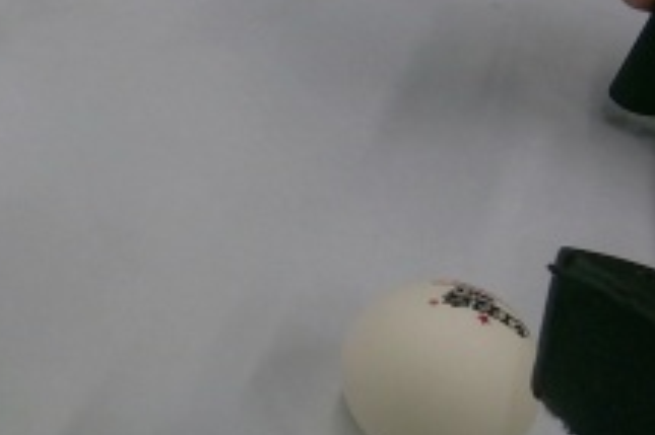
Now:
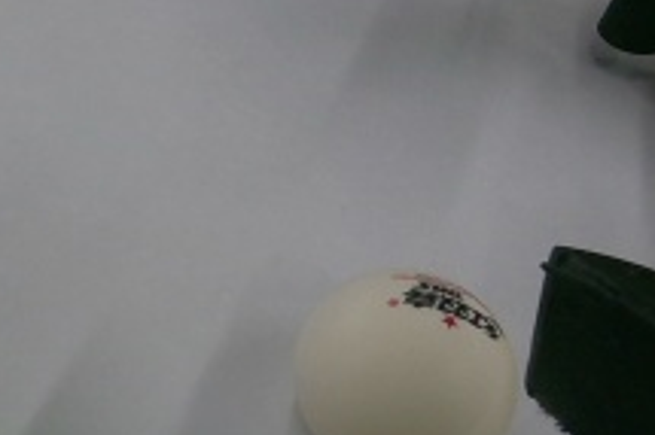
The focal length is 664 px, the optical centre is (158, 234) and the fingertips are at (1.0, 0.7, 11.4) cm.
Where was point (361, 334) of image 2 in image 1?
[407, 329]
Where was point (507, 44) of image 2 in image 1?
[526, 101]
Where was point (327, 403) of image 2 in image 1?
[372, 392]
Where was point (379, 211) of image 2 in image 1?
[411, 240]
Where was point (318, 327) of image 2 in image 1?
[365, 326]
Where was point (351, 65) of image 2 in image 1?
[383, 114]
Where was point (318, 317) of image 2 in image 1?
[364, 319]
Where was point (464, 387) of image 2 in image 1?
[496, 379]
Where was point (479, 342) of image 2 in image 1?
[510, 339]
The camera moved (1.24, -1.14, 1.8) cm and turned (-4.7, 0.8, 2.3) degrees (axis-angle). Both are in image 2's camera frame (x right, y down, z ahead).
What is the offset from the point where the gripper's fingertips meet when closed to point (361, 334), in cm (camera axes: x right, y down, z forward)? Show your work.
Same point in image 1: (407, 329)
Lens distortion: small
Corrected for the turn = (407, 329) rotated by (4.7, -0.8, -2.3) degrees = (397, 264)
Shift in y = 264 - 334 = -70 px
Pixels from centre = 264 - 234 = 30 px
Depth = (focal length × move down - pixels from centre × move ahead) / shift = (664 × (-1.14) - 30 × 1.8) / (-70) = (-756.96 - 54) / (-70) = -810.96 / (-70) = 11.6 cm
Right of the camera = (x - centre x) × depth / focal length = (361 - 158) × 11.6 / 664 = 3.5 cm
Down from the camera = (y - centre y) × depth / focal length = (334 - 234) × 11.6 / 664 = 1.7 cm
From the fingertips = (right, down, depth) - fingertips = (3.5, 1.7, 11.6) - (1.0, 0.7, 11.4) = (2.5, 1.0, 0.2) cm
Between the fingers? maybe
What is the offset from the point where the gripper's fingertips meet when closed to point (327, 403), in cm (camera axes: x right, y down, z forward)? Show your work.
Same point in image 1: (372, 392)
Lens distortion: small
Corrected for the turn = (372, 392) rotated by (4.7, -0.8, -2.3) degrees = (364, 327)
Shift in y = 327 - 403 = -76 px
Pixels from centre = 327 - 234 = 93 px
Depth = (focal length × move down - pixels from centre × move ahead) / shift = (664 × (-1.14) - 93 × 1.8) / (-76) = (-756.96 - 167.4) / (-76) = -924.36 / (-76) = 12.2 cm
Right of the camera = (x - centre x) × depth / focal length = (327 - 158) × 12.2 / 664 = 3.1 cm
Down from the camera = (y - centre y) × depth / focal length = (403 - 234) × 12.2 / 664 = 3.1 cm
From the fingertips = (right, down, depth) - fingertips = (3.1, 3.1, 12.2) - (1.0, 0.7, 11.4) = (2.1, 2.4, 0.8) cm
Between the fingers? no
